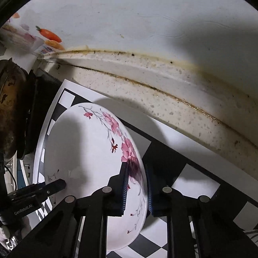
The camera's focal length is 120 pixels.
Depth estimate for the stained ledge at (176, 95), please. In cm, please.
11.0 centimetres

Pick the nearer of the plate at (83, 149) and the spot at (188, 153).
The spot at (188, 153)

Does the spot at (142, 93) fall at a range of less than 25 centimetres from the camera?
Yes

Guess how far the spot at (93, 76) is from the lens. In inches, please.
7.6 inches

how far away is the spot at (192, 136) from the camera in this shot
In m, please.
0.103 metres

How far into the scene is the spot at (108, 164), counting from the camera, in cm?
14.1 centimetres

